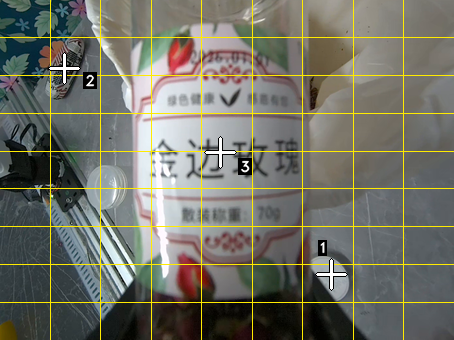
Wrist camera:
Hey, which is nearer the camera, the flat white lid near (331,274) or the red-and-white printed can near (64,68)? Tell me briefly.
Pretty sure it's the flat white lid.

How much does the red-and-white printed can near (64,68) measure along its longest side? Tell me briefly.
About 16.3 cm, I think.

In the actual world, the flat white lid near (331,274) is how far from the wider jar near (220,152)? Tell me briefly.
I'd say 39.8 cm.

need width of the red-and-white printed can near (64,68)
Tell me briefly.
Something like 6.4 cm.

